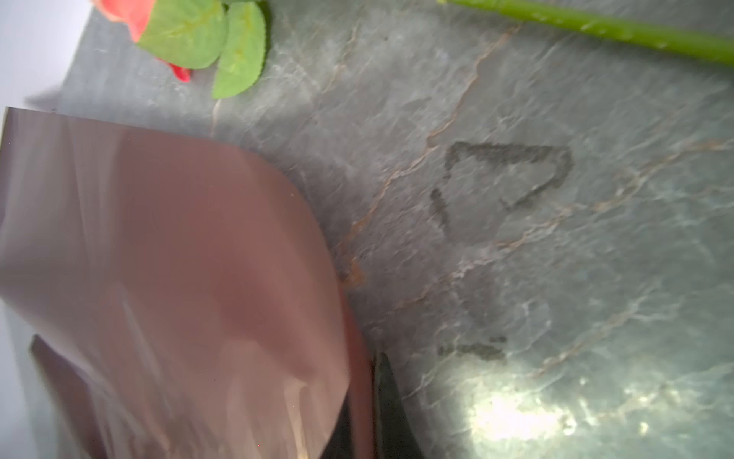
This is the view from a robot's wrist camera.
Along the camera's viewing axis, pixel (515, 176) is 9.4 centimetres out.
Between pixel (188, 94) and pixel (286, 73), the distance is 9.2 centimetres.
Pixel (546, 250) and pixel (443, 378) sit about 6.5 centimetres from each other.
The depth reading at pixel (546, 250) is 9.1 centimetres.
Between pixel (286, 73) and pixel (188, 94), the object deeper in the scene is pixel (188, 94).
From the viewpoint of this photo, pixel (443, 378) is 11.1 centimetres away.
